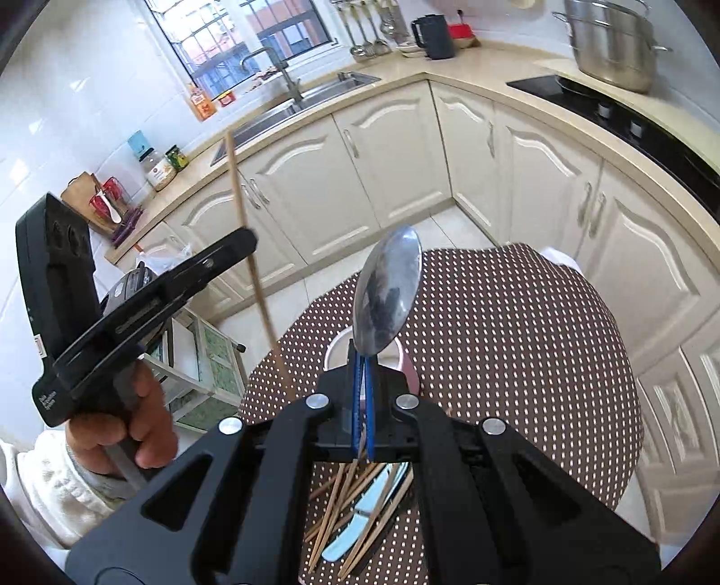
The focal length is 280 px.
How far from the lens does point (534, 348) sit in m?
0.329

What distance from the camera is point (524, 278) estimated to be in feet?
1.293

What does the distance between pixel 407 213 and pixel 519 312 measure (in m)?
1.188

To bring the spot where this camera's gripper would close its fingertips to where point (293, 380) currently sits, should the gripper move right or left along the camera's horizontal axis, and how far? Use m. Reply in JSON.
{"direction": "left", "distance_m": 0.114}

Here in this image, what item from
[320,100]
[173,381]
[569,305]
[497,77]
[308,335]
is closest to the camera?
[569,305]

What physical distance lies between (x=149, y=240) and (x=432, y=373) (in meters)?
1.422

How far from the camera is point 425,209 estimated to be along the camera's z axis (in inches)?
58.83

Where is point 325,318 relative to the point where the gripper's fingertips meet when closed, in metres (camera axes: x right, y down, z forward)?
(-0.065, 0.028, 0.359)

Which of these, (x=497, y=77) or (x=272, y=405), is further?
(x=497, y=77)

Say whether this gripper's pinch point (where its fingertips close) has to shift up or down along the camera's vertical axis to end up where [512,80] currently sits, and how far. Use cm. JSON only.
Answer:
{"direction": "up", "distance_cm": 71.3}

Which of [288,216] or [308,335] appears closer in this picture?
[308,335]

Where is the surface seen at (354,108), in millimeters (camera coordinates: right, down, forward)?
(-26, -716, 986)

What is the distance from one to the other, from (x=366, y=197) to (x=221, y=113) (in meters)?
1.053

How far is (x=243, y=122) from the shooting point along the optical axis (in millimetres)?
1359

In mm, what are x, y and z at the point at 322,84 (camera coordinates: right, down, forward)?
(-225, -1143, 1299)

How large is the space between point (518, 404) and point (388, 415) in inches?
12.57

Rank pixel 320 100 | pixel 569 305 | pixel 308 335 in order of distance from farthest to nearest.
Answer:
pixel 320 100, pixel 308 335, pixel 569 305

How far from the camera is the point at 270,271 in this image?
151.5cm

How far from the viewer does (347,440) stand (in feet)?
0.227

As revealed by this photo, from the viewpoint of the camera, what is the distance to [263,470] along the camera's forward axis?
0.170ft

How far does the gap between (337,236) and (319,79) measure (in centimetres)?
97.4

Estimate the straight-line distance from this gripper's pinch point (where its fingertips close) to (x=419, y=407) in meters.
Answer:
0.053

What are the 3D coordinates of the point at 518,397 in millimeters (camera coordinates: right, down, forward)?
(210, 154, 302)

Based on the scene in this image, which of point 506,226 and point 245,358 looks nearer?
point 506,226

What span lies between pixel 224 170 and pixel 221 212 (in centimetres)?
21.9

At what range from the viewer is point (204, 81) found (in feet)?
3.791

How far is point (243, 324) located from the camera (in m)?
1.611
